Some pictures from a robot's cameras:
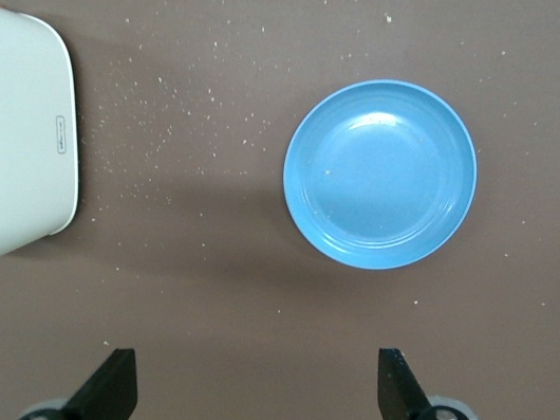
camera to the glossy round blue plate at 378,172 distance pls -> I'd say 43.6 centimeters.
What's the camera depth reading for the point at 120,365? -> It's 13.8 centimeters away.
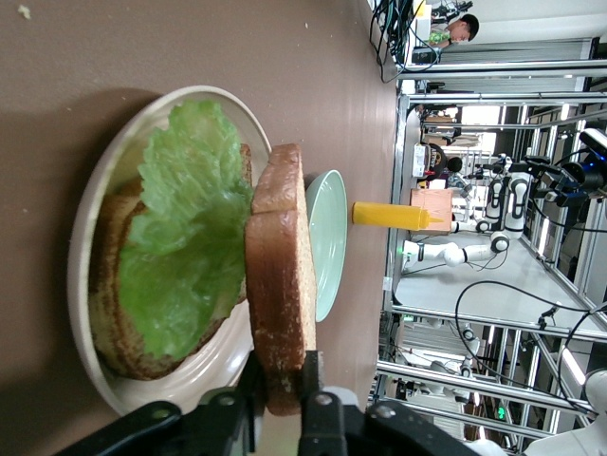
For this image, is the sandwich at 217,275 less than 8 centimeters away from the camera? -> no
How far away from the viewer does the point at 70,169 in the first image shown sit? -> Its depth is about 43.1 centimeters.
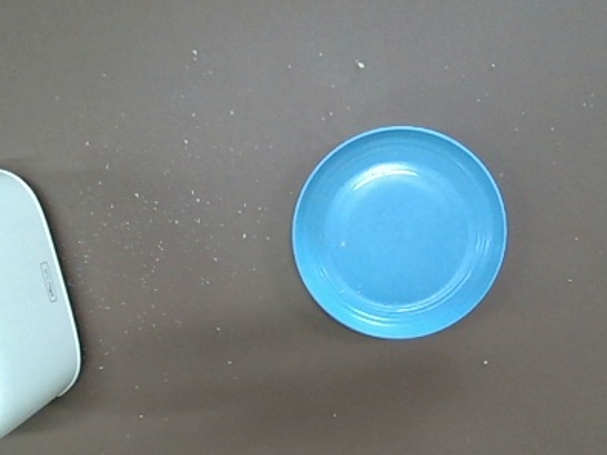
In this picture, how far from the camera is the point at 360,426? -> Somewhere near 59.1 centimeters.
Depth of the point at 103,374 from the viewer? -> I'd estimate 59.5 centimeters.
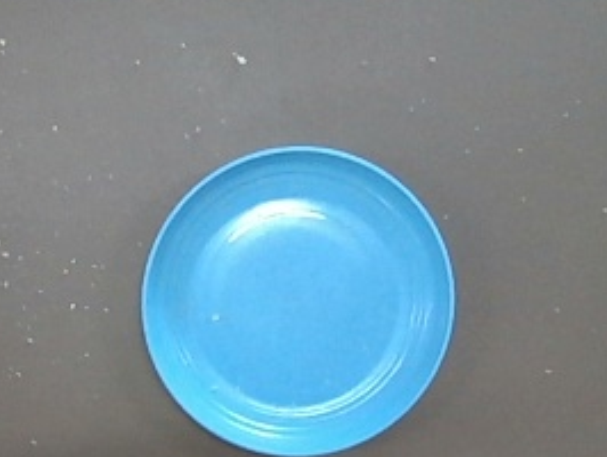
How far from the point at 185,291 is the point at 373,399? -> ~14.0 centimeters
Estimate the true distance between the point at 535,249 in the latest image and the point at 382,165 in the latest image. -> Somewhere around 11.5 centimeters.
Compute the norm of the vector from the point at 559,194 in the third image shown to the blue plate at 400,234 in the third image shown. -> I get 15.8 centimeters.
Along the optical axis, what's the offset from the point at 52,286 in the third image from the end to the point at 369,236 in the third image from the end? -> Around 88.5 centimeters deeper.
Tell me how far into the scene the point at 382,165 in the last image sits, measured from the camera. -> Around 60.0 centimeters.
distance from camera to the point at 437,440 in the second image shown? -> It's about 9.6 centimeters away.
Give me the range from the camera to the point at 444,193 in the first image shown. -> It's 43.2 centimeters away.
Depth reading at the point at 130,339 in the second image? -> I'd say 16.6 centimeters.
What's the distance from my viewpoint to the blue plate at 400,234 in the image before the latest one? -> The camera is 56.6 centimeters from the blue plate at 400,234 in the image before the latest one.
